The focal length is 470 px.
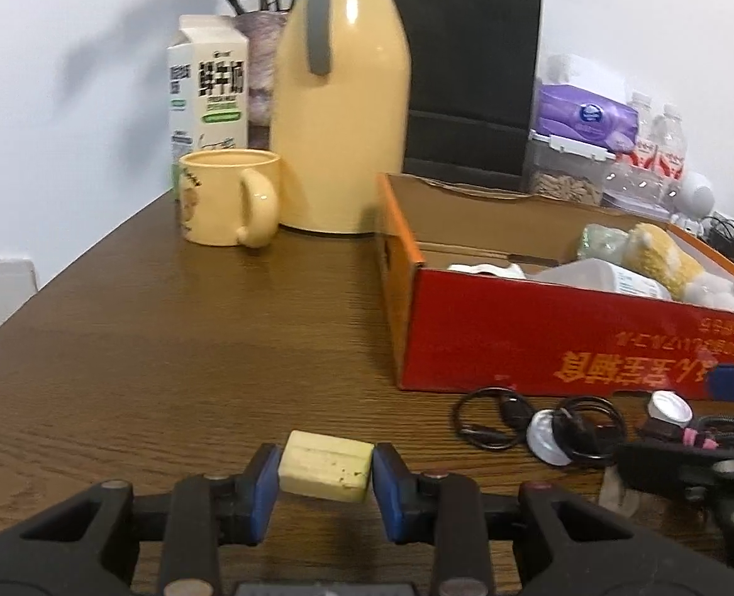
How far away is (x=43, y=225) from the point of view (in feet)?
2.289

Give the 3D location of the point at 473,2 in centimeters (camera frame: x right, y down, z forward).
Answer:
(13.7, -36.5, 48.5)

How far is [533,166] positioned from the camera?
573 mm

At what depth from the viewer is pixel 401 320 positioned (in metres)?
0.242

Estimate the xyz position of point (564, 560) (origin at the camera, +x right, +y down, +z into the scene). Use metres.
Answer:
(0.032, 0.040, 0.061)

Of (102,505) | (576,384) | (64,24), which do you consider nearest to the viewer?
(102,505)

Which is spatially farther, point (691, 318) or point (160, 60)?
point (160, 60)

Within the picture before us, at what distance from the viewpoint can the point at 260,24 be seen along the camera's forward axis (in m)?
0.476

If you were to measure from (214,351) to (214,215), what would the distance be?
175mm

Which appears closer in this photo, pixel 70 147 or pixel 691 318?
pixel 691 318

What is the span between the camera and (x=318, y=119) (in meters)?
0.410

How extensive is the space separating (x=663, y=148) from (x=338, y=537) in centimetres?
74.7

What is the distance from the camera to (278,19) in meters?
0.471

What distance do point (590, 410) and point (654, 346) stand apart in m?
0.054

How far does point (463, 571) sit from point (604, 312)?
0.195 m

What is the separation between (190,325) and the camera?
0.283m

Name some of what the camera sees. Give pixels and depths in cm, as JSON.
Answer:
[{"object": "red cardboard box", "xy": [570, 353], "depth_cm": 23.3}, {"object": "pale yellow block", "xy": [326, 464], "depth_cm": 14.8}, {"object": "yellow mug", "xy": [231, 196], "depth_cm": 38.7}]

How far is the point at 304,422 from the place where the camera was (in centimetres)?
21.6
